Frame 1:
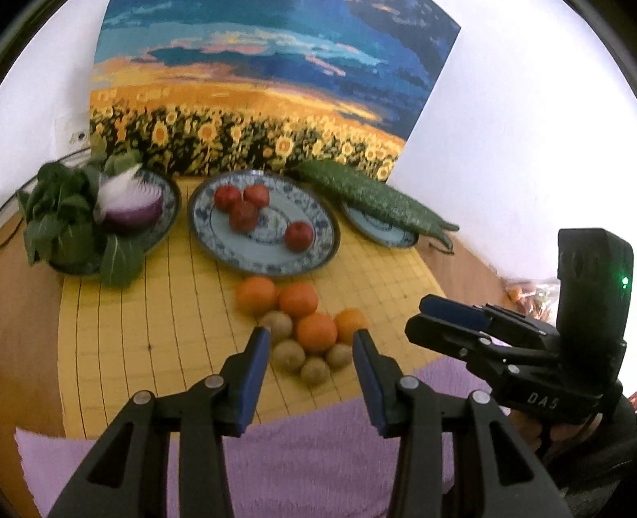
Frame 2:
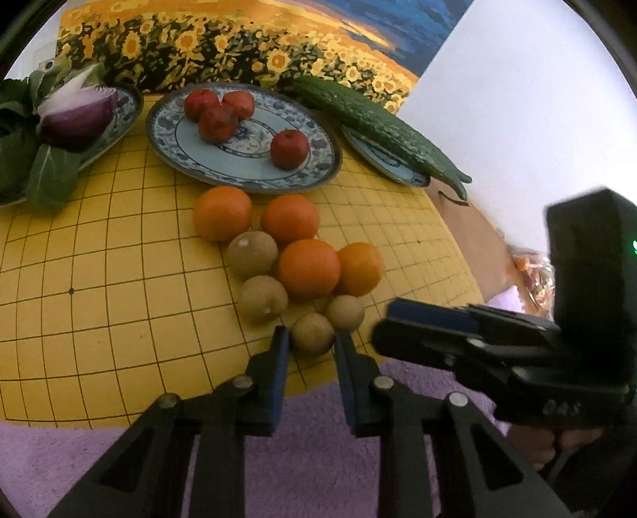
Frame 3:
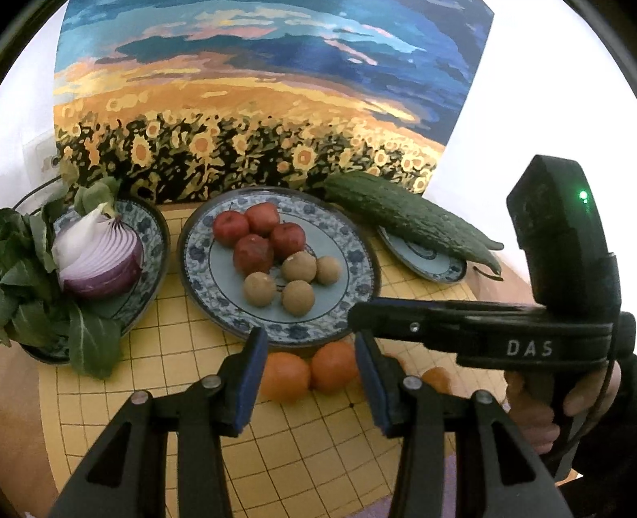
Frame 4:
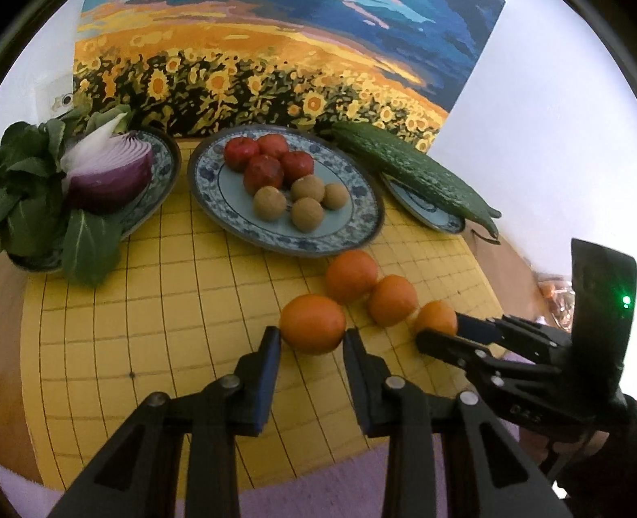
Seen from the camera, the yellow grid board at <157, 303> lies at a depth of 12.1 centimeters.
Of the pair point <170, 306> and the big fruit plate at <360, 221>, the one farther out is the big fruit plate at <360, 221>.
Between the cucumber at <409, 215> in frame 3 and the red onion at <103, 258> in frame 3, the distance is 27.7 centimeters.
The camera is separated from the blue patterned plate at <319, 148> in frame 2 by 22.4 centimeters.
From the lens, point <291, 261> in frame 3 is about 19.1 centimeters away.
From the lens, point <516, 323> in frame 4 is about 15.6 centimeters away.
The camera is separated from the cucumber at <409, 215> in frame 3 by 25.6 centimeters.
